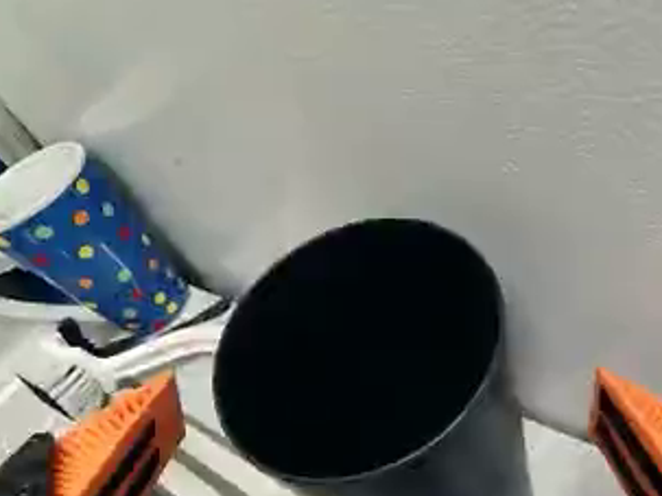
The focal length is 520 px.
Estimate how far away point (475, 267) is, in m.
0.159
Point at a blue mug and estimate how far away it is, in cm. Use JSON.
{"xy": [57, 213], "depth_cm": 33.1}
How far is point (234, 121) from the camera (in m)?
0.233
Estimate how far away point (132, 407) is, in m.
0.153
